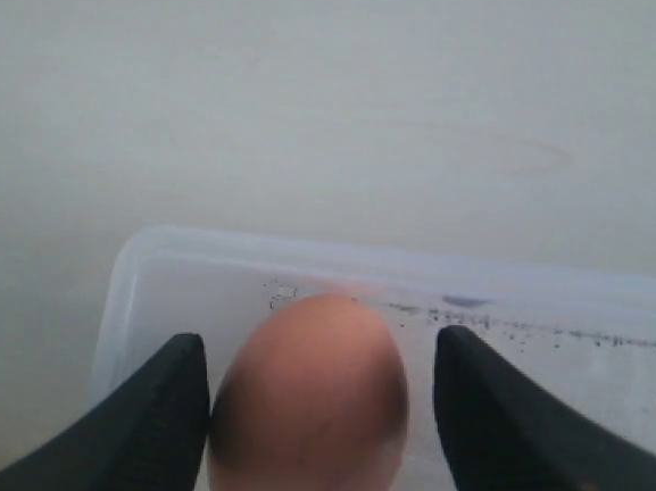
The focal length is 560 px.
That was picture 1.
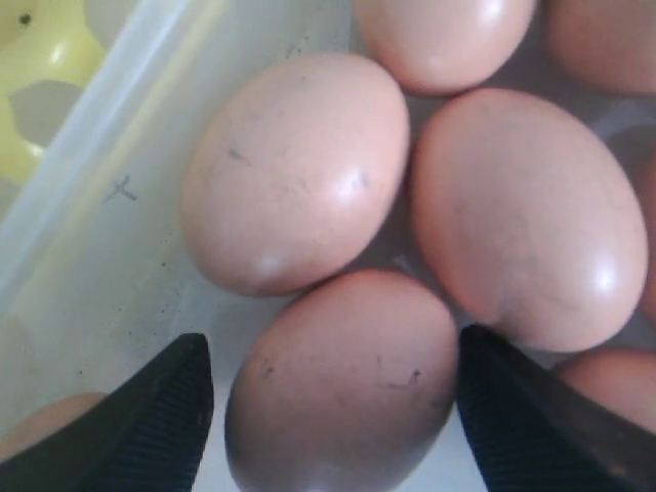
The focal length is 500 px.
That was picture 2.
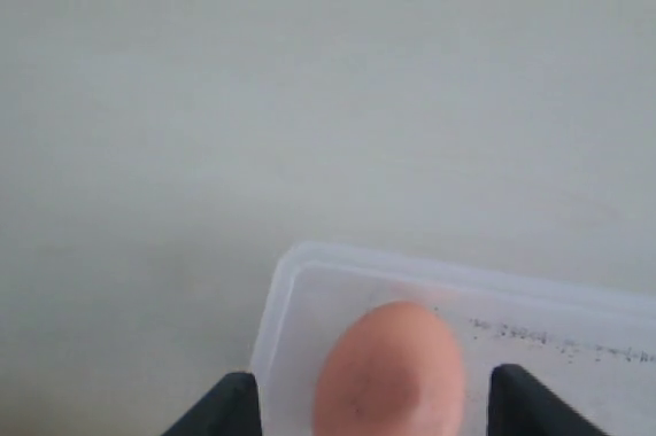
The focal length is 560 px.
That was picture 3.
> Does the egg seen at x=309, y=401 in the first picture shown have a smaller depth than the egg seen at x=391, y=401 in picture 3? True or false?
True
